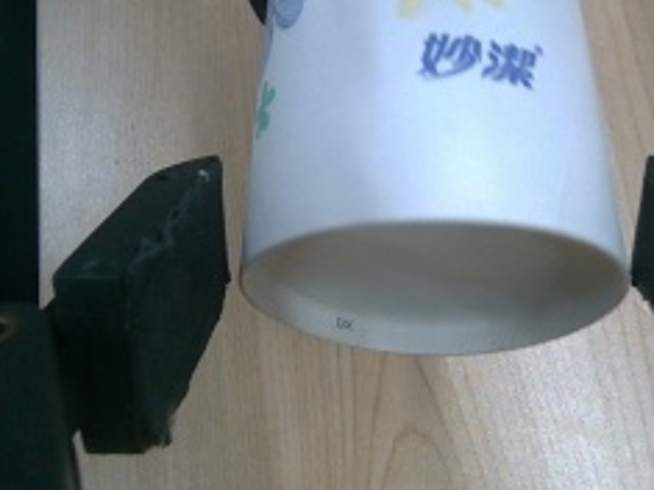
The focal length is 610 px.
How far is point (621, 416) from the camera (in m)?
0.172
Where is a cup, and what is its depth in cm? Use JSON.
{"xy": [429, 104], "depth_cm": 8.7}
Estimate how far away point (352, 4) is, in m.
0.095
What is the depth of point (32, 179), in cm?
21.9
